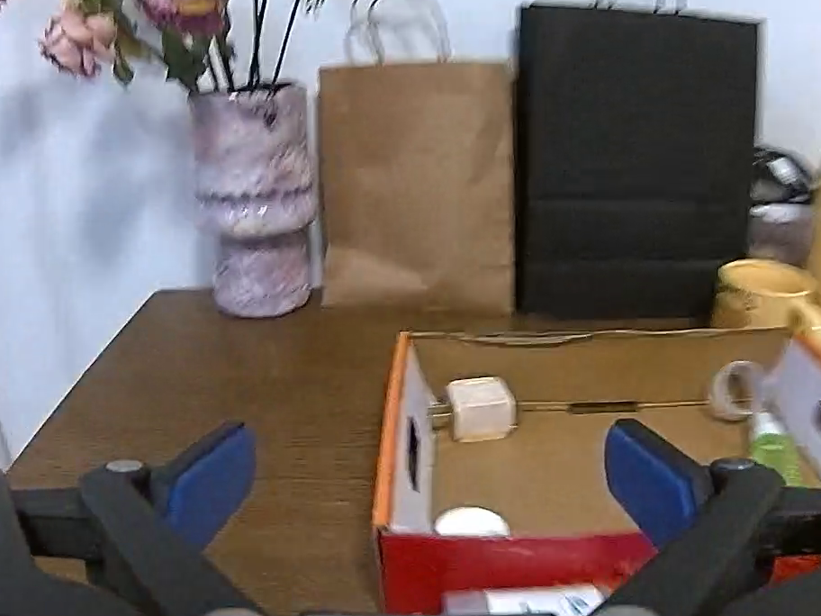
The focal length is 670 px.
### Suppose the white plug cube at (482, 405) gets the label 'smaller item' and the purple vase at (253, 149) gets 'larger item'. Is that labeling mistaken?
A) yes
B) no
B

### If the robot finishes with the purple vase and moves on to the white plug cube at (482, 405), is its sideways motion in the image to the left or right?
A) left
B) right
B

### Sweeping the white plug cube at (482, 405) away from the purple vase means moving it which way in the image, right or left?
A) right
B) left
A

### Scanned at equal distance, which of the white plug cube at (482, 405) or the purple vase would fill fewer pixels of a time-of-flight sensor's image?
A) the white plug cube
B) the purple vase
A

